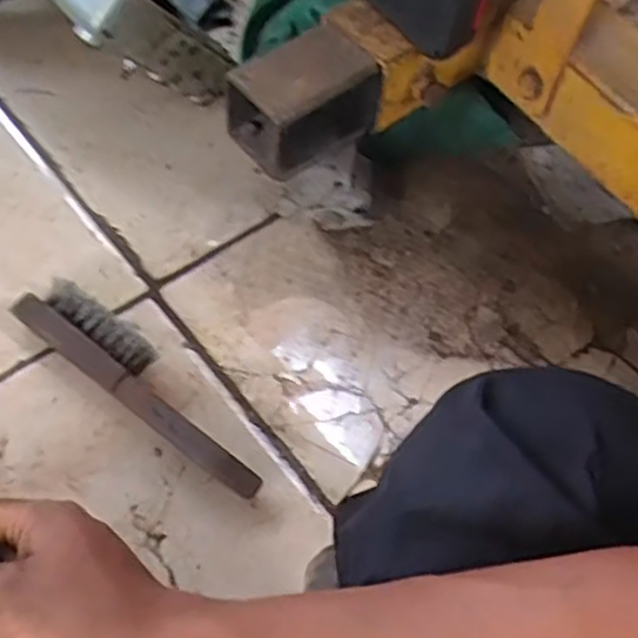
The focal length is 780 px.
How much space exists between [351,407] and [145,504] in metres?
0.173

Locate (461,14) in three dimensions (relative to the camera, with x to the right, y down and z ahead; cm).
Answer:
(9.2, -19.8, 51.8)

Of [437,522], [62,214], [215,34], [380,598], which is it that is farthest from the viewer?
[215,34]

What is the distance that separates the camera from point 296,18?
0.712 metres

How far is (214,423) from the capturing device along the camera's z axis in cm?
58.7

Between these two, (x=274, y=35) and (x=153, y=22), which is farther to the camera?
(x=274, y=35)

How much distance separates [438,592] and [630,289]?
0.455m

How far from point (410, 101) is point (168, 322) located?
0.258 m

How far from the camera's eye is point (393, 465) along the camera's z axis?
38.2cm

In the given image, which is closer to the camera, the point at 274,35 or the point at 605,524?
the point at 605,524

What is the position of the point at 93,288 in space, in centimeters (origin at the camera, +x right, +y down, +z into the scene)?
(-18.8, -2.5, 64.7)

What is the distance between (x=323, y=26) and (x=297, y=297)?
0.695 ft

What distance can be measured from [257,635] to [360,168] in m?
0.438

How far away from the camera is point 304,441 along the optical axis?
59.1cm

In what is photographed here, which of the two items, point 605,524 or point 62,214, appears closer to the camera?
point 605,524

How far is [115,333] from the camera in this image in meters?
0.588

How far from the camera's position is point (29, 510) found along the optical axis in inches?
13.59

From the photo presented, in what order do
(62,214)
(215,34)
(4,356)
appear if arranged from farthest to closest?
(215,34) → (62,214) → (4,356)

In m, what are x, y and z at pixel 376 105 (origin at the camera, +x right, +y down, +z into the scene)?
(0.043, -0.161, 0.596)

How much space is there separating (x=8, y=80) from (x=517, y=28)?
471 millimetres

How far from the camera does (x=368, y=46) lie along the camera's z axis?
574 millimetres

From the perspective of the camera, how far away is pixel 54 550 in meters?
0.312

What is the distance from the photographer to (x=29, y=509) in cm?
34.6
